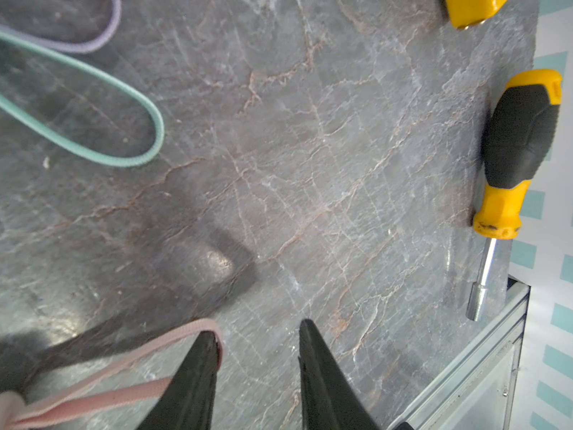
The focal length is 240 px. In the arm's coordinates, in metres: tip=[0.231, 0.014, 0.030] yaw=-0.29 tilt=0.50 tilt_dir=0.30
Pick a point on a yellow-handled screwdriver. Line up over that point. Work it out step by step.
Yellow-handled screwdriver: pixel (517, 139)
Where the gripper would land: (237, 312)
Error right in the picture ≈ 0.179 m
Error up in the picture ≈ 0.079 m
Picture right, in the arm's axes = (cos(yaw), sin(yaw)) = (cos(-0.29), sin(-0.29)) = (0.958, -0.286)
Picture up, in the arm's axes = (-sin(yaw), cos(yaw)) = (0.286, 0.958)
Move = error right · picture right + error up · picture up = 0.179 · (0.958, -0.286) + 0.079 · (0.286, 0.958) = (0.194, 0.024) m
New position = tip + move = (0.231, 0.014) + (0.194, 0.024) = (0.425, 0.038) m
Length of the move = √(0.194² + 0.024²) = 0.195 m
Lined up to begin with (within 0.02 m)? 0.195 ≥ 0.02, so no
